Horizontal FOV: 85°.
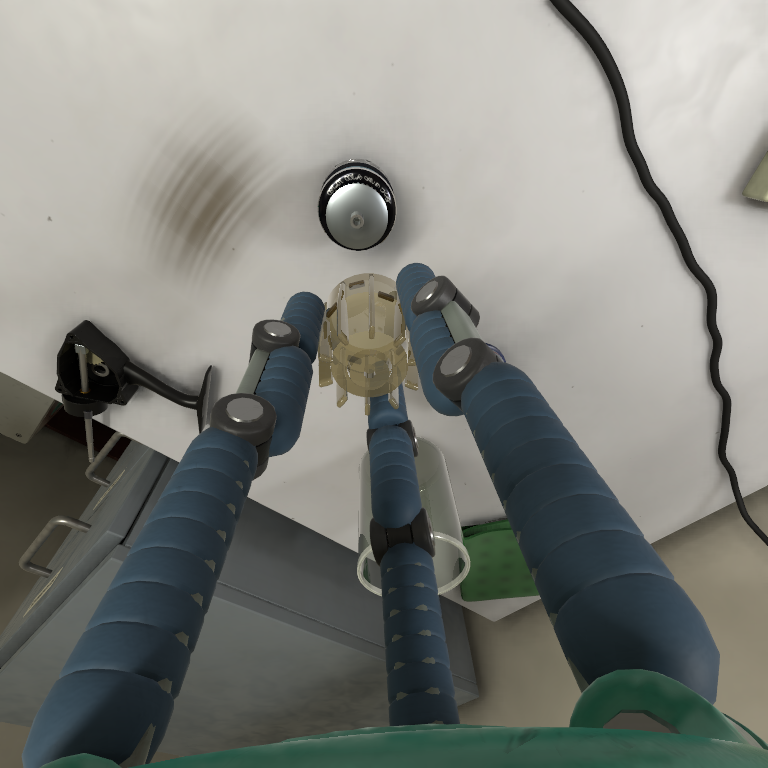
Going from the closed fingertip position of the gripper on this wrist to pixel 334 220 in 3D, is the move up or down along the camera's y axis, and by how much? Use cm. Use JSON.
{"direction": "up", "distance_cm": 7.0}

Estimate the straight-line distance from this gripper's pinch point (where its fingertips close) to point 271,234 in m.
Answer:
0.154

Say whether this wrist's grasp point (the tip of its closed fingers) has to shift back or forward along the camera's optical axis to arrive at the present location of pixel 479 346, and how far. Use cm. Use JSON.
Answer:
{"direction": "back", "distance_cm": 7.6}

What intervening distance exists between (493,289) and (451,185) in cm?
8.0

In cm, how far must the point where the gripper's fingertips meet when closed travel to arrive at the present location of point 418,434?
22.9

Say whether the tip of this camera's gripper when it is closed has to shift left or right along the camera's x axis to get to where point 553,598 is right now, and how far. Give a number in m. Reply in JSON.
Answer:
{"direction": "right", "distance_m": 0.027}

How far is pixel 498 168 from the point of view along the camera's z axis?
260 mm

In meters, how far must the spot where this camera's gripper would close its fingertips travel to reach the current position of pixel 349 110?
0.158

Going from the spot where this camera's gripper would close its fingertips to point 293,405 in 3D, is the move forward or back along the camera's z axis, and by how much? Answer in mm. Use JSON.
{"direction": "back", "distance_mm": 57}

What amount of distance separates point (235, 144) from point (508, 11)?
0.165 metres

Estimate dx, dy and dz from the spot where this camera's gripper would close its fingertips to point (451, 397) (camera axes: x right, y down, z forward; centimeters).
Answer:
(2.1, 2.1, -7.3)

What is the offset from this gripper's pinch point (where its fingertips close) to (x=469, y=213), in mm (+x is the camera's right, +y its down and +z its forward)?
(62, -95, 109)

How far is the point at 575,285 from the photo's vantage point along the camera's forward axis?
307 millimetres

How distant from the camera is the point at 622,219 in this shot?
281 millimetres

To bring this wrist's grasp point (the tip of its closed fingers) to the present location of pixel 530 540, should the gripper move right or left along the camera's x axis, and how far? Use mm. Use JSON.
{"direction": "right", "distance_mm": 26}

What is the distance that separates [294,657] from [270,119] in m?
0.508

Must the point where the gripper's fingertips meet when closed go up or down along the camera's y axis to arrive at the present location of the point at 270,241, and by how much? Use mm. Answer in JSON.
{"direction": "up", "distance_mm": 77}

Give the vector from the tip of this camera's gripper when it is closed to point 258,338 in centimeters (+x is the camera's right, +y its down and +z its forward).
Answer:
(-3.3, 0.4, -3.8)

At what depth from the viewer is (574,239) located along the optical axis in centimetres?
28.8

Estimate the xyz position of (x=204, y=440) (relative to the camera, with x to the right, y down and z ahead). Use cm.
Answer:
(-3.9, 1.2, 9.0)
